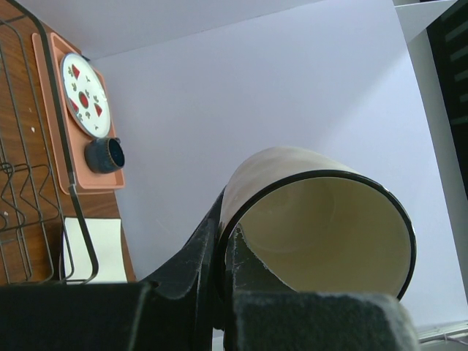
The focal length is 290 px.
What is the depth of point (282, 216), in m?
0.196
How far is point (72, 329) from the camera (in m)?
0.030
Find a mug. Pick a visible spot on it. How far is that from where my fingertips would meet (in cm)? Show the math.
Where the fingertips would meet: pixel (222, 225), depth ≈ 14.8 cm
Mug: pixel (104, 157), depth ≈ 65.1 cm
Ahead = object depth − fingertip depth = 65.1 − 14.8 = 50.3 cm
Right of the fingertips ≈ -29.9 cm
Down from the fingertips ≈ -7.1 cm
Straight-line distance = √(ahead² + right² + down²) = √(50.3² + (-29.9)² + (-7.1)²) = 58.9 cm
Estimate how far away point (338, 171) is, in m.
0.111
